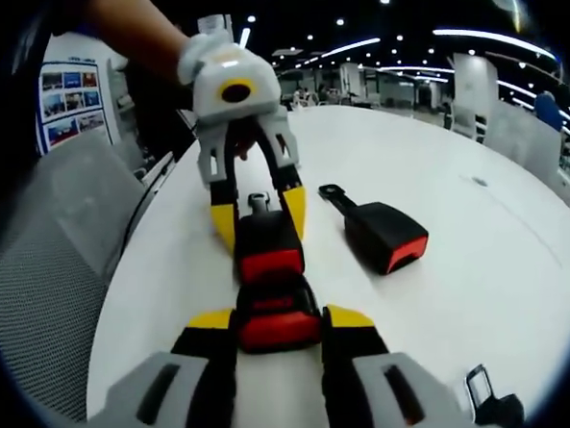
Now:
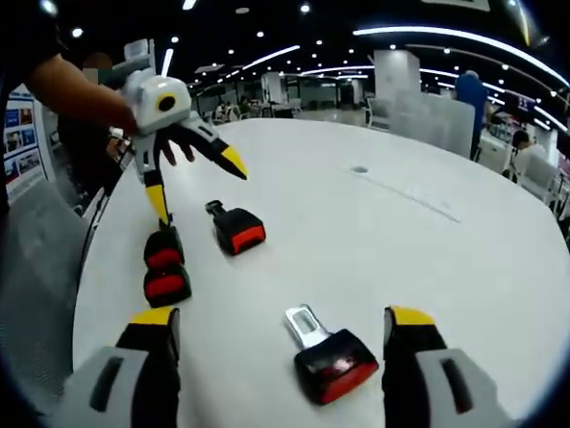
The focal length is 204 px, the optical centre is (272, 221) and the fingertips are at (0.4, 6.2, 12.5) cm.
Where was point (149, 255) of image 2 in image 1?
[250, 252]
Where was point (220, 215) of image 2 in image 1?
[349, 208]
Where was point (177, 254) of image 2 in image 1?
[296, 259]
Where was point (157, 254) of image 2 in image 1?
[265, 254]
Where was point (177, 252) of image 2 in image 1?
[296, 256]
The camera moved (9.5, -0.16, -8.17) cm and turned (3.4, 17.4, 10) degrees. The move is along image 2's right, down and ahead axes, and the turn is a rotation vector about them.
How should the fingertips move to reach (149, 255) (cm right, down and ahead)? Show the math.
Same point in image 1: (250, 252)
Lens distortion: too large to triangulate
Depth: about 21.0 cm
Right of the camera: about -14.8 cm
Down from the camera: about 4.1 cm
From the fingertips = (right, down, depth) - fingertips = (-14.8, 4.1, 21.0) - (0.4, 6.2, 12.5) = (-15.2, -2.1, 8.5) cm
Between the fingers? no
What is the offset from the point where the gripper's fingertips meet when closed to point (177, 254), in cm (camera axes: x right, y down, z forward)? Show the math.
Same point in image 1: (296, 259)
Lens distortion: too large to triangulate
Depth: about 22.5 cm
Right of the camera: about -11.6 cm
Down from the camera: about 4.0 cm
From the fingertips = (right, down, depth) - fingertips = (-11.6, 4.0, 22.5) - (0.4, 6.2, 12.5) = (-12.0, -2.2, 10.0) cm
Between the fingers? no
